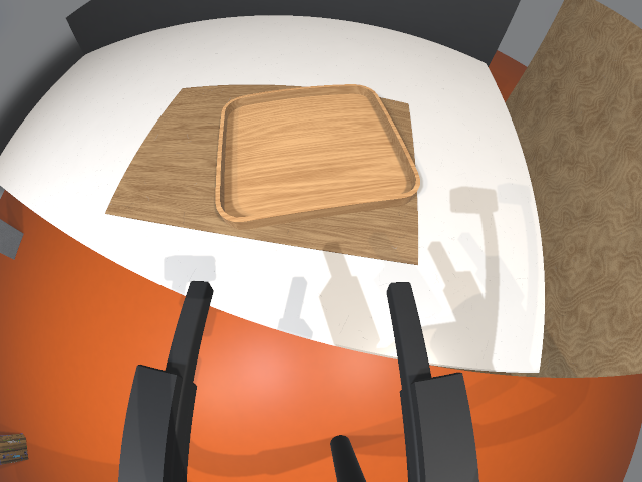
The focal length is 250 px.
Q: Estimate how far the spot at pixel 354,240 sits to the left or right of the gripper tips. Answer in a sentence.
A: The lateral offset of the spot at pixel 354,240 from the gripper fingertips is 0.049m to the right.
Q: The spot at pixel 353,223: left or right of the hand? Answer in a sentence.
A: The side of the gripper that the spot at pixel 353,223 is on is the right.
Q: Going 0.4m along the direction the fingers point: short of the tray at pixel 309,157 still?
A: No
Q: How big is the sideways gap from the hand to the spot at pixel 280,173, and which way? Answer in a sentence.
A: To line the gripper up with the spot at pixel 280,173, it needs to move 0.035m to the left.
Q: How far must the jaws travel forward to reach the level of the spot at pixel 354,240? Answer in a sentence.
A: The remaining forward travel before the fingers are even with the spot at pixel 354,240 is 0.116m.
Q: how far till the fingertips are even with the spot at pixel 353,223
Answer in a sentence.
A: The forward distance from the fingertips along the gripper's pointing direction to the spot at pixel 353,223 is 0.135m.
